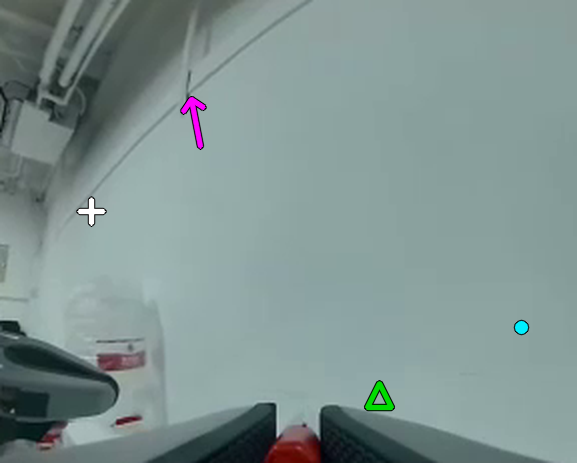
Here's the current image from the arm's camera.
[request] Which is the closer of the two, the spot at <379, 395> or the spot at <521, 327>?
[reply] spot at <521, 327>
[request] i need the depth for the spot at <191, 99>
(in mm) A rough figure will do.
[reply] 1149
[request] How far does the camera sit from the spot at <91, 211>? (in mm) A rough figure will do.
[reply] 1862
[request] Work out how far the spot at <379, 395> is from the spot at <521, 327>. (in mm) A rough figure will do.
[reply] 258
